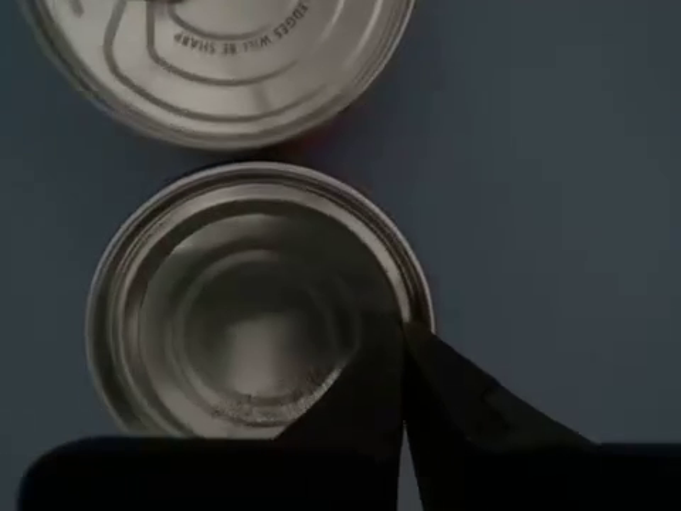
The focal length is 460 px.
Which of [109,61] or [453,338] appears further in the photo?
[453,338]

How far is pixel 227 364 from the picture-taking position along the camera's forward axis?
11.8cm

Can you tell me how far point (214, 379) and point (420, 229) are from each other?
2.78 inches

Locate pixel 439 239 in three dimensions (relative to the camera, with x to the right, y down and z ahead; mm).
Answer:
(29, -5, 137)

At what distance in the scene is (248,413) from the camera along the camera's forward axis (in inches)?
4.55

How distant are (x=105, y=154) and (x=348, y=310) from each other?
0.083 metres

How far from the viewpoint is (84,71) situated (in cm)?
10.5

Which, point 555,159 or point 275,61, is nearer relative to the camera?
point 275,61

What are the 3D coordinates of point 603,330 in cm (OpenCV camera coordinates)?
(8.2, 2.3, 14.1)

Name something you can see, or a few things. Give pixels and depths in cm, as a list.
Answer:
- silver-lidded tin (253, 305): 11.8 cm

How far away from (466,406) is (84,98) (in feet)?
0.427

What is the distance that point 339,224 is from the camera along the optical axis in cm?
11.0

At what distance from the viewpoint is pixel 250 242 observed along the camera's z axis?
0.375 ft

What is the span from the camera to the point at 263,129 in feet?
0.357

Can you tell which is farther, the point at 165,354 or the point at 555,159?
the point at 555,159

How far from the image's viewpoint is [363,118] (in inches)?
5.22

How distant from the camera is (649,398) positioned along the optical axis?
0.144m

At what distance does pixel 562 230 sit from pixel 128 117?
0.122 meters
